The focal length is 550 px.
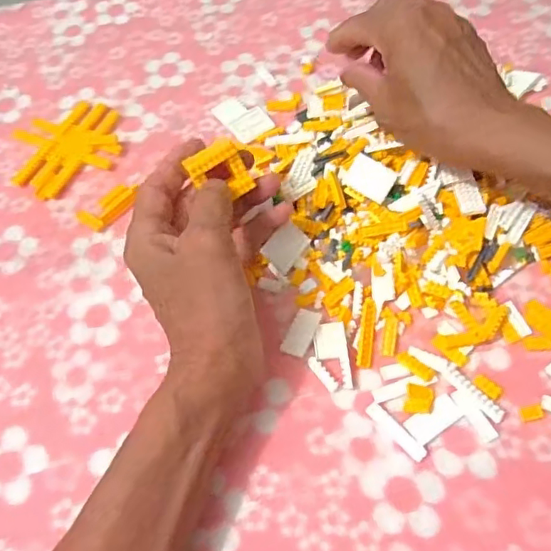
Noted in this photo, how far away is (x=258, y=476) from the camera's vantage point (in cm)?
30.7

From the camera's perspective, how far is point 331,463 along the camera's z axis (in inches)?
12.13

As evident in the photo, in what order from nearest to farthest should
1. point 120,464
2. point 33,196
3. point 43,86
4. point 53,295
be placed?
point 120,464 → point 53,295 → point 33,196 → point 43,86

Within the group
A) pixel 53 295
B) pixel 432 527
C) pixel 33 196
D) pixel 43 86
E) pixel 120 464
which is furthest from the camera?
pixel 43 86

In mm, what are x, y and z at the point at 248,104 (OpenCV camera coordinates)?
(-23, -145, 461)

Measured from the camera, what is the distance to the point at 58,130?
461 mm

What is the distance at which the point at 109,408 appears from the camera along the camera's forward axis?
33.3cm

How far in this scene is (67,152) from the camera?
44.5 cm

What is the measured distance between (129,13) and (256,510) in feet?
1.563

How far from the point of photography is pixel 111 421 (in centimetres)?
32.9

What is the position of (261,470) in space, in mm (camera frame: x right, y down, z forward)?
(-8, 111, 309)

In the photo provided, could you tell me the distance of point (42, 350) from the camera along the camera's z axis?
0.359 metres

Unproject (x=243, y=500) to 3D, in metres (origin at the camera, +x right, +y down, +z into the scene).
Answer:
(-0.018, 0.123, 0.300)

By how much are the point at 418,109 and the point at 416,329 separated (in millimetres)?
135

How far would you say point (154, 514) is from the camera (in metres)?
0.255

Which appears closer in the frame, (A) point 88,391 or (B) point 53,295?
(A) point 88,391

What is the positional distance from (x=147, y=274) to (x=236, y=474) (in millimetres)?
123

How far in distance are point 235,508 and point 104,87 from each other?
14.76 inches

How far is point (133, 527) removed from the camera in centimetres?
24.9

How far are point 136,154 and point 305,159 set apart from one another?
0.465 feet

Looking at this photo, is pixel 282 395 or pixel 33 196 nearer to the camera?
pixel 282 395

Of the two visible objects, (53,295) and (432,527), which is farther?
(53,295)

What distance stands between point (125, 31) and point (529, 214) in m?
0.403
